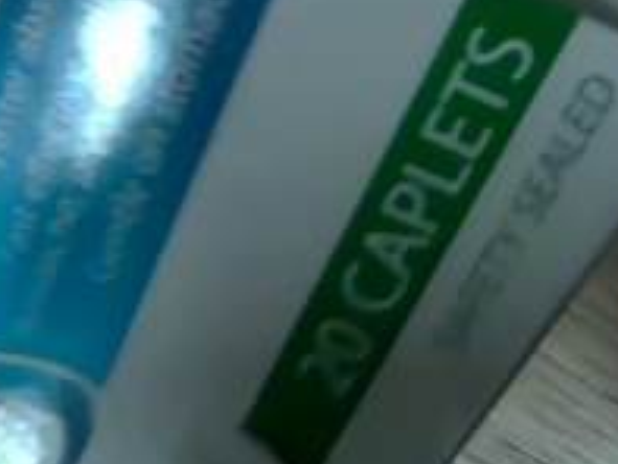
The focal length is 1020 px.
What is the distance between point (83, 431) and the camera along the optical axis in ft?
0.24

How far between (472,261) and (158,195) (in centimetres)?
2.1

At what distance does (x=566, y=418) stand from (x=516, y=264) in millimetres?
41

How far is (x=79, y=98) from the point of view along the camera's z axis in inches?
2.43

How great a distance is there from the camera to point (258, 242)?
0.217ft

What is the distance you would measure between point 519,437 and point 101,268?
0.05 metres

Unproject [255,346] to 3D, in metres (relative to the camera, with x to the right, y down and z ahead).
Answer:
(-0.004, 0.008, 0.070)

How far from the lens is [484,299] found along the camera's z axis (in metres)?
0.07

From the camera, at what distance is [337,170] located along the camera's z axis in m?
0.06

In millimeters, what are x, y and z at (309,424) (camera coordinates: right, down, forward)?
(0, 14, 73)

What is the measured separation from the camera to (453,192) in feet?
0.21

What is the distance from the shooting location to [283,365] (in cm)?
7.1

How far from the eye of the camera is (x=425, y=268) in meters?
0.07

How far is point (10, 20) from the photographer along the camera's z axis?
0.06m

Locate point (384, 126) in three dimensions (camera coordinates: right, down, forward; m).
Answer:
(0.004, -0.006, 0.062)
